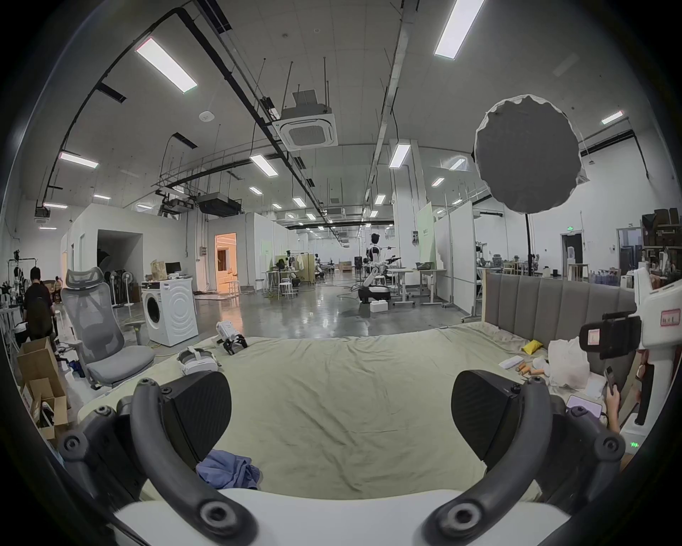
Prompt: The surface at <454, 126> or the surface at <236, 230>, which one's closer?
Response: The surface at <454, 126> sits closer.

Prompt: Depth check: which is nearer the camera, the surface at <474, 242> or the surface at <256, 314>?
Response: The surface at <474, 242> is closest.

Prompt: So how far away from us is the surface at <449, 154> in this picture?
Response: Approximately 614 centimetres.

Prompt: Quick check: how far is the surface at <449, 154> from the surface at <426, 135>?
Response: My estimate is 160 centimetres.

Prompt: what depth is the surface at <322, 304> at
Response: The depth is 468 centimetres.

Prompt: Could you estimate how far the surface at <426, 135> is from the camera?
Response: 530 centimetres.

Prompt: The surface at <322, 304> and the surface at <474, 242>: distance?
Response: They're about 343 centimetres apart.

